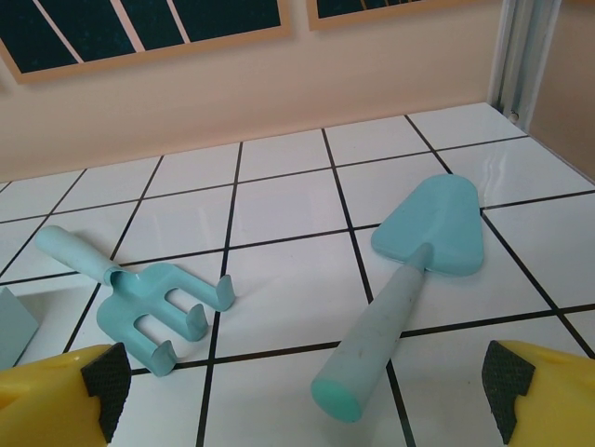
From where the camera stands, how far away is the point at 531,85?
42.0 centimetres

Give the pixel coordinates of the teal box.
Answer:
(13, 327)

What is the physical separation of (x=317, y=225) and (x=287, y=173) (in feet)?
0.31

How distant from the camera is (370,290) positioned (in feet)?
0.78

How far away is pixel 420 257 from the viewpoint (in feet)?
0.79

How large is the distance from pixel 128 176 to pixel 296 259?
259mm

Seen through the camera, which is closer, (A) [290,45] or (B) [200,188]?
(B) [200,188]

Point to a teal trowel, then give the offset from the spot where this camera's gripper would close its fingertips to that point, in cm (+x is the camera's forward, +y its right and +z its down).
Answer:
[418,252], offset (15.1, 7.9, -1.8)

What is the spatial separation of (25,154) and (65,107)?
3.67 inches

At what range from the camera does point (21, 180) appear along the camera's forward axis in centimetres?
49.5

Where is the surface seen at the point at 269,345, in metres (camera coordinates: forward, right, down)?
(0.217, -0.017, 0.069)

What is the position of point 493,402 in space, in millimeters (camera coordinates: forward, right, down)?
(90, 48, 43)

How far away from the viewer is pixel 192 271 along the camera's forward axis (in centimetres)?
27.8

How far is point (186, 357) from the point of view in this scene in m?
0.22

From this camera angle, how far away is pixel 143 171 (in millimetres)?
426

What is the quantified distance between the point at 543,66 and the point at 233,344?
1.449 feet

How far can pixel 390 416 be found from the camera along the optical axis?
175 millimetres

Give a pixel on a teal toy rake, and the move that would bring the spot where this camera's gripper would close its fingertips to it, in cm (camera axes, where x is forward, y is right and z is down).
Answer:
(138, 298), offset (16.0, -11.1, 1.5)

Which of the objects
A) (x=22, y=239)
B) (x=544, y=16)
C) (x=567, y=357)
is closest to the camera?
(x=567, y=357)

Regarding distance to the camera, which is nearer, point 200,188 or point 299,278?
point 299,278
